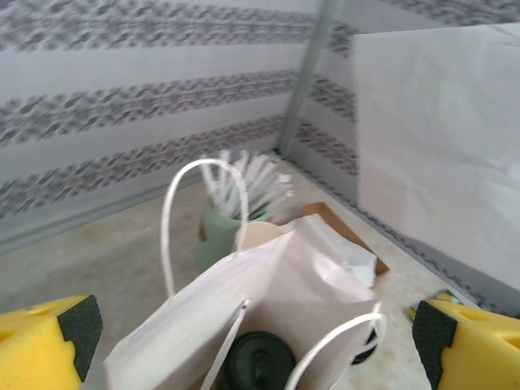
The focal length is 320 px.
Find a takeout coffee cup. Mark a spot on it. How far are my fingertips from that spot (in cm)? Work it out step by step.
Where the fingertips would meet: pixel (257, 314), depth: about 9.4 cm
Takeout coffee cup: pixel (258, 361), depth: about 36.1 cm
Forward = object depth - fingertip depth = 36.1 - 9.4 = 26.7 cm
Right of the fingertips: about 0.4 cm
Down from the fingertips: about 15.2 cm
Total distance = sqrt(forward^2 + right^2 + down^2) = sqrt(26.7^2 + 0.4^2 + 15.2^2) = 30.7 cm
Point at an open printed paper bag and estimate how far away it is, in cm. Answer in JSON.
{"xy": [313, 280], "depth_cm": 33.4}
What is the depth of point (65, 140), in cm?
52.7
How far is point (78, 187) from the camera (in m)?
0.598
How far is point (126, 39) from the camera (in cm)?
50.2
